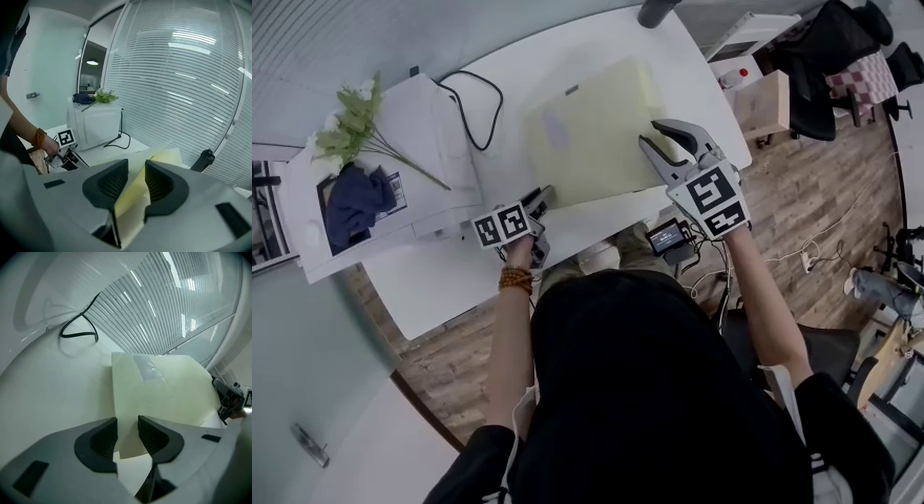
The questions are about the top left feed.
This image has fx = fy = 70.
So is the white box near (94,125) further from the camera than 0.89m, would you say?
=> No.
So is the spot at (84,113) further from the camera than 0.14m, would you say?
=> Yes.
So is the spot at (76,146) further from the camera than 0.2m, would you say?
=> Yes.
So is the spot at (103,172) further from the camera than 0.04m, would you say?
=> Yes.
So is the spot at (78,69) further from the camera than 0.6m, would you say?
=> Yes.
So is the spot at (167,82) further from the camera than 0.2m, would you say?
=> Yes.
